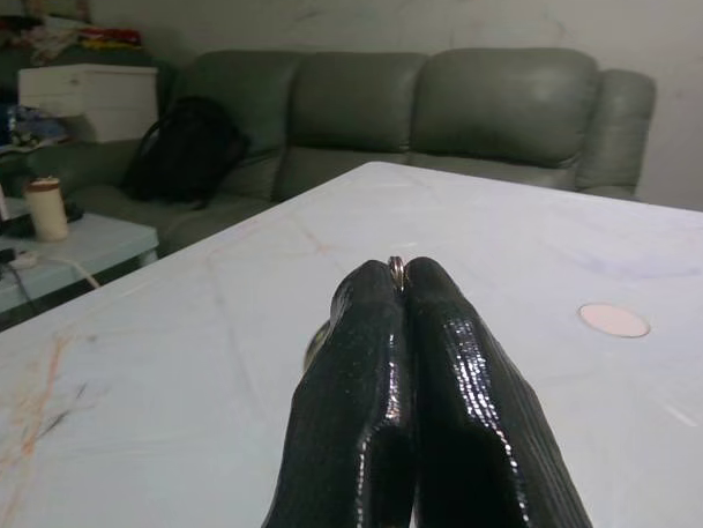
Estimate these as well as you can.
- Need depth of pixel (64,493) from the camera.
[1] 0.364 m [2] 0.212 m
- 2
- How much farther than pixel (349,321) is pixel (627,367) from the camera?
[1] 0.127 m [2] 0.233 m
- 2
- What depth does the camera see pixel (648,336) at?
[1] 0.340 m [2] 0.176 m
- 1
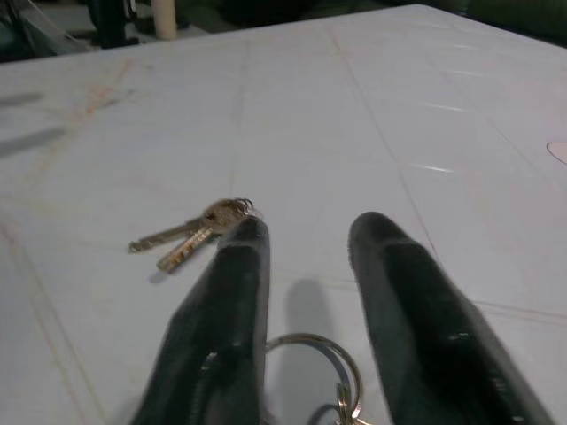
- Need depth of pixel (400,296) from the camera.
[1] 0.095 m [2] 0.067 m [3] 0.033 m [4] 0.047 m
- 2
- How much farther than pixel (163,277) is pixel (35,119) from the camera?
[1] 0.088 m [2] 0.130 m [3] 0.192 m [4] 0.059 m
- 1
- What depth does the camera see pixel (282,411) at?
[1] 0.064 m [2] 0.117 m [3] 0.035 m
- 2
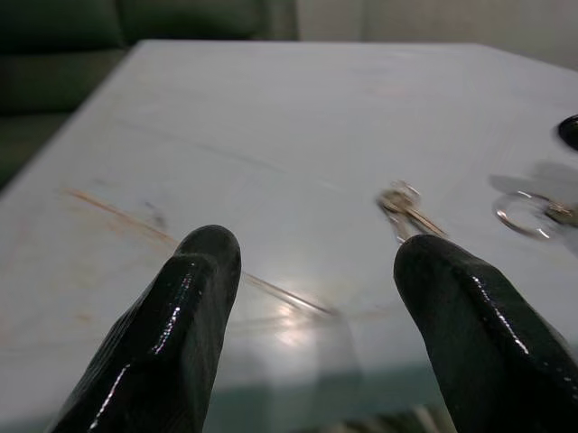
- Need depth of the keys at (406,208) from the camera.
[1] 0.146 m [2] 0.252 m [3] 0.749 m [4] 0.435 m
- 2
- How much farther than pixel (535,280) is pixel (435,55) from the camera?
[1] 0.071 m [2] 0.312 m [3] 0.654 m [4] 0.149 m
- 3
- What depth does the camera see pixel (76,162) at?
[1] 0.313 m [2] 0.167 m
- 1
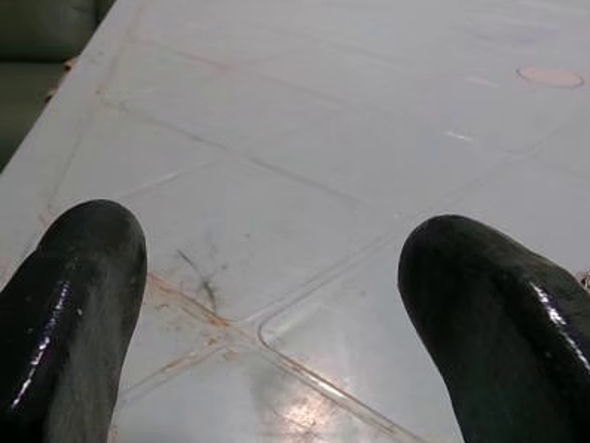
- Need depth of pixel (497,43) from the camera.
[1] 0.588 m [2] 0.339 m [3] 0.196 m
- 1
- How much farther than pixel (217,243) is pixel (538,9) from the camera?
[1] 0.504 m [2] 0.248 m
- 1
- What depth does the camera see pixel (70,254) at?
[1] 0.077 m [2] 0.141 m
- 1
